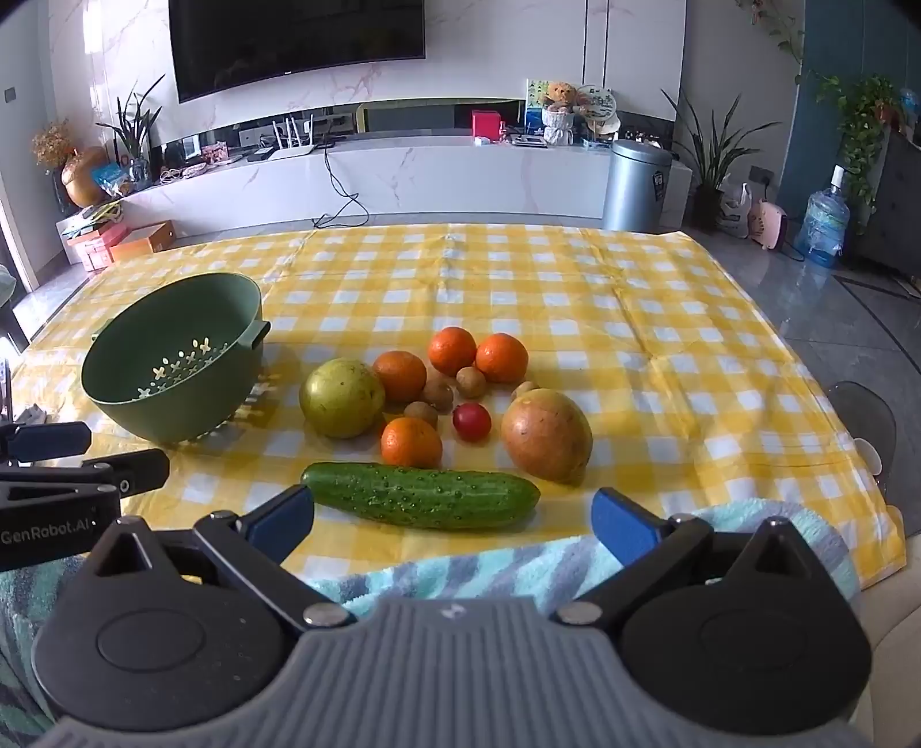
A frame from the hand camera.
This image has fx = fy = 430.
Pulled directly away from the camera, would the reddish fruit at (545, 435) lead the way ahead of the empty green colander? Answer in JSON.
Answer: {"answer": "no"}
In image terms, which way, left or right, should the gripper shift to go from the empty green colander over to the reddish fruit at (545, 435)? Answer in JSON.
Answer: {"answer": "right"}
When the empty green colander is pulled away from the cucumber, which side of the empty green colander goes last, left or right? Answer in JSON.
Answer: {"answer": "right"}
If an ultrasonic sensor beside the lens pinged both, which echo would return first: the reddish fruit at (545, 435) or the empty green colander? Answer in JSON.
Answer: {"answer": "the reddish fruit"}
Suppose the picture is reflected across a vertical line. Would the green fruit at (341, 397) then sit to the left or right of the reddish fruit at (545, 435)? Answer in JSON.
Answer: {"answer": "right"}
